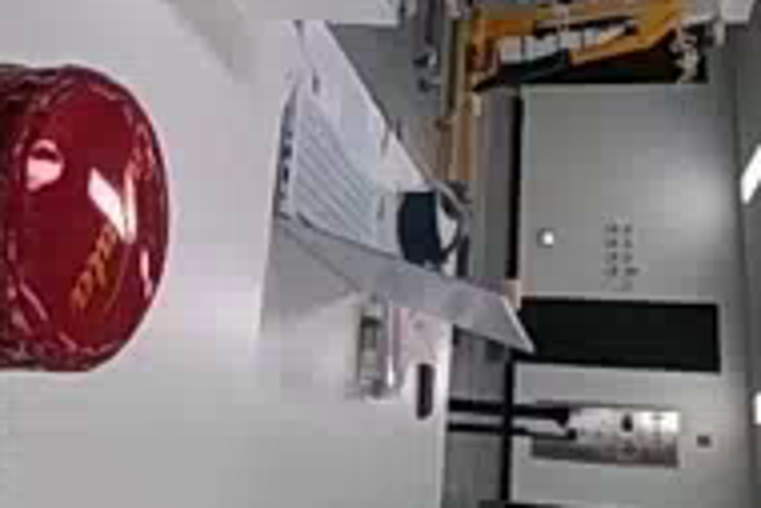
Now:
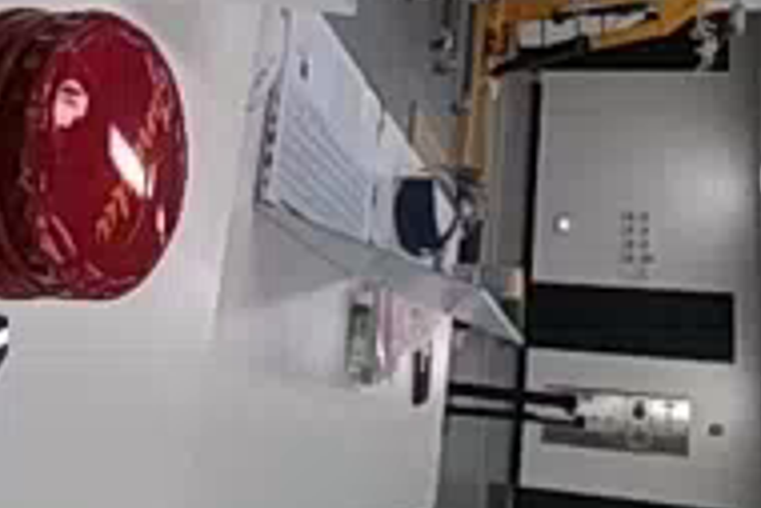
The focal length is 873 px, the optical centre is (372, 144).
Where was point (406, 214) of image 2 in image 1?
[409, 227]
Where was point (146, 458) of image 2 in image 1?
[201, 466]
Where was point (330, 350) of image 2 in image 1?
[341, 364]
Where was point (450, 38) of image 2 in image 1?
[434, 54]
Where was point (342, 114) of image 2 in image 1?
[350, 128]
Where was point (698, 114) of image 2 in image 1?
[679, 126]
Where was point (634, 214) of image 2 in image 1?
[618, 226]
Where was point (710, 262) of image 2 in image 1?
[694, 272]
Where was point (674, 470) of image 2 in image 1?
[664, 481]
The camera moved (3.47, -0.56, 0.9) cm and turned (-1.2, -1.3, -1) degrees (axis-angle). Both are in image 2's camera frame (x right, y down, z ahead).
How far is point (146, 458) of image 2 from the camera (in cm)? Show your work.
In image 1: (201, 466)
Lens distortion: small
Without the rotation = (201, 466) rotated by (1.2, 1.3, 1) degrees = (217, 441)
Disparity in x = 217 - 146 = 71 px
Pixels from centre = 217 - 372 = -155 px
Depth = (focal length * move right - pixels from centre * move ahead) / disparity = (873 * 3.47 - (-155) * 0.9) / 71 = (3029.31 - (-139.5)) / 71 = 3168.81 / 71 = 44.6 cm
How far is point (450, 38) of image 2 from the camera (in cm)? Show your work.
In image 1: (434, 54)
Lens distortion: small
Without the rotation = (434, 54) rotated by (1.2, 1.3, 1) degrees = (456, 37)
Disparity in x = 456 - 450 = 6 px, too small to triangulate
Estimated depth ≈ 522.0 cm
